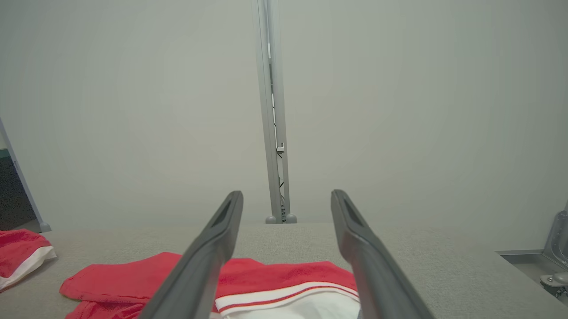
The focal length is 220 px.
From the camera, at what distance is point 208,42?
25.29 inches

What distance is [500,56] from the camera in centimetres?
58.3

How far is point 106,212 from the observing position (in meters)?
0.85

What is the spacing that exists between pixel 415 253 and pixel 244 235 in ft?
1.02

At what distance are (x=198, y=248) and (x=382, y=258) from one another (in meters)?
0.06

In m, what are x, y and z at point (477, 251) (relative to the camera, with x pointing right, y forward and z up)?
(0.331, 0.360, -0.129)

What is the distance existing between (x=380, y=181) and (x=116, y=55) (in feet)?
3.06

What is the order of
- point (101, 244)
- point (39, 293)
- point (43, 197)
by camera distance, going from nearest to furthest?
point (39, 293)
point (101, 244)
point (43, 197)

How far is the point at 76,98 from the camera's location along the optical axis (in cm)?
72.2

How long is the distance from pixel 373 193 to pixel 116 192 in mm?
934

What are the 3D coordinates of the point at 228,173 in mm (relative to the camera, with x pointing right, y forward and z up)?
(-187, 758, 11)

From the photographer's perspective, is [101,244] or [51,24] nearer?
[101,244]

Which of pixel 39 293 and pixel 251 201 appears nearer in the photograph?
pixel 39 293

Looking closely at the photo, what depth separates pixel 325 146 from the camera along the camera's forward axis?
0.71 meters

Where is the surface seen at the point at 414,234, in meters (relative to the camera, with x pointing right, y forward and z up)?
(0.256, 0.420, -0.113)

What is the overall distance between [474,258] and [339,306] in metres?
0.29

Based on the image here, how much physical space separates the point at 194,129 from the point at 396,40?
66.0 centimetres

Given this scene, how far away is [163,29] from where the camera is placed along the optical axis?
639mm

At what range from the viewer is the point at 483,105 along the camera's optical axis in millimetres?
625

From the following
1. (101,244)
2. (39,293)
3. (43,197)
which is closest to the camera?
(39,293)

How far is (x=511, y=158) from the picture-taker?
65.9 centimetres

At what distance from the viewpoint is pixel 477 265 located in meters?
0.33

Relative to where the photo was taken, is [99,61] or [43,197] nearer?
[99,61]
